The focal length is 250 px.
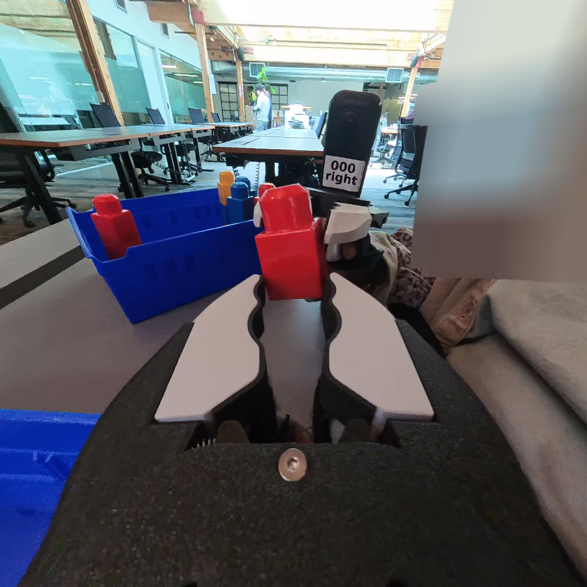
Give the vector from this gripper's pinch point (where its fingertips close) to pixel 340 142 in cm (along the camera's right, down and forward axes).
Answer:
(4.4, -13.2, 8.6)

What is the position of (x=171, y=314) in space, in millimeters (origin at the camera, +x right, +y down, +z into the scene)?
(-164, 29, 330)

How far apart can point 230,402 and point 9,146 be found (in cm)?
278.7

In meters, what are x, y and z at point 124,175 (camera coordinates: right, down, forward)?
(-1.906, -1.327, 2.774)

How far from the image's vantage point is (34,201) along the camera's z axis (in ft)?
7.973

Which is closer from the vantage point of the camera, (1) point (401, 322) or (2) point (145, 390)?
(2) point (145, 390)

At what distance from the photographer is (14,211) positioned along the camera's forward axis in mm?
2688

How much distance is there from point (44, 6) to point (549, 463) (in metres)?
7.132

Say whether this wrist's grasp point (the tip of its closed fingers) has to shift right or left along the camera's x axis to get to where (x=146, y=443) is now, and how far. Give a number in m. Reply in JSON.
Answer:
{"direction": "left", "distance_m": 0.034}

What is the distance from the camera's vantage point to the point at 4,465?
0.430ft

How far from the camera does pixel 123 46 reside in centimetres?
487.9

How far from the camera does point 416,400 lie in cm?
6.6

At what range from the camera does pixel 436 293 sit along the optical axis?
0.293 meters

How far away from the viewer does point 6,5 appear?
343.8 cm

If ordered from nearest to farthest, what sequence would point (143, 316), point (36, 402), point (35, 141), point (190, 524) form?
1. point (190, 524)
2. point (36, 402)
3. point (143, 316)
4. point (35, 141)

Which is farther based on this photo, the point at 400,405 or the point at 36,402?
the point at 36,402

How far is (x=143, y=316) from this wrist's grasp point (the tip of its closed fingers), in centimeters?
25.9

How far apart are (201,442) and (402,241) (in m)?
0.349

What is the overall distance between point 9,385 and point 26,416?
20.0 cm

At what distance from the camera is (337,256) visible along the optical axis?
18.2cm

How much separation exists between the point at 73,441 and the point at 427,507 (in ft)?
0.493

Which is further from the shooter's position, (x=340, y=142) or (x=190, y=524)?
(x=340, y=142)

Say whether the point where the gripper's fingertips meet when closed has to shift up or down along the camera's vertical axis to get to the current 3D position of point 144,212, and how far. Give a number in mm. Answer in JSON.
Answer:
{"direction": "up", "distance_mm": 133}

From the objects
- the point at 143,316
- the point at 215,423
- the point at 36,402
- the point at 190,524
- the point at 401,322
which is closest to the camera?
the point at 190,524

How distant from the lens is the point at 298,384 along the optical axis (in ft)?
0.813

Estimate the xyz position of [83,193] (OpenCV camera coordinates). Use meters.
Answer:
(-2.897, -1.380, 3.394)

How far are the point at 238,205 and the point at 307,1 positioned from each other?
664.7 cm
